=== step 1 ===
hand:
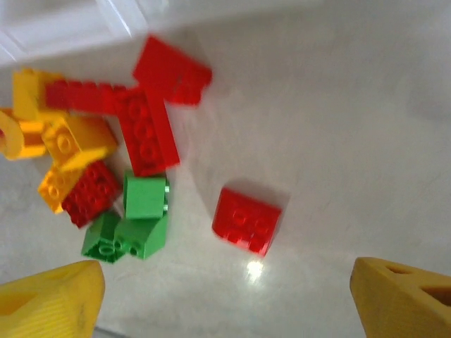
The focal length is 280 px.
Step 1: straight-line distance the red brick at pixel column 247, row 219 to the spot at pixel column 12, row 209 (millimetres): 291
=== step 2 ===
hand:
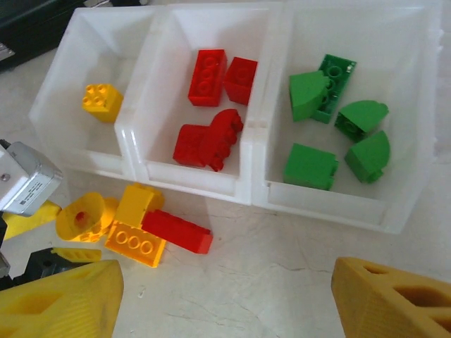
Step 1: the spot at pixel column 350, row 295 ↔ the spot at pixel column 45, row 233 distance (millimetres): 305
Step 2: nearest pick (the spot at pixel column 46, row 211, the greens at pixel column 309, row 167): greens at pixel column 309, row 167
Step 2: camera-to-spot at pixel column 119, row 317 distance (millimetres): 282
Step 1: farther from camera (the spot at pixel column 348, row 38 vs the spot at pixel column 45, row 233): spot at pixel column 45, row 233
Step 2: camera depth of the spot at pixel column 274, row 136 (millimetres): 244
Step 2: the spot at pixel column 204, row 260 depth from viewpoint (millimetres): 278
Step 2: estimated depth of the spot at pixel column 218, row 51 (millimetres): 313
